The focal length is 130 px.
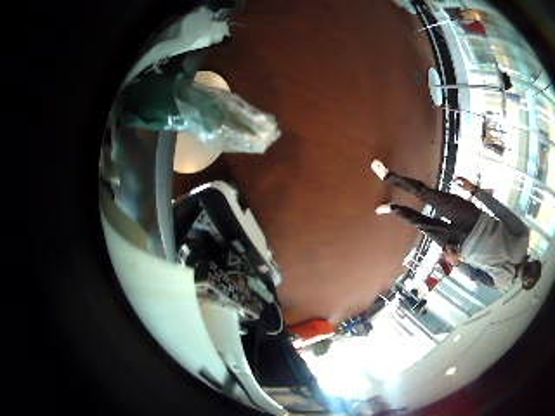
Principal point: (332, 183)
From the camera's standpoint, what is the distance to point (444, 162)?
1928 millimetres

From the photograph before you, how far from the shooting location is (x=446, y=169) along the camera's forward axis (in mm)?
1953

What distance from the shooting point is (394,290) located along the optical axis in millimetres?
3262
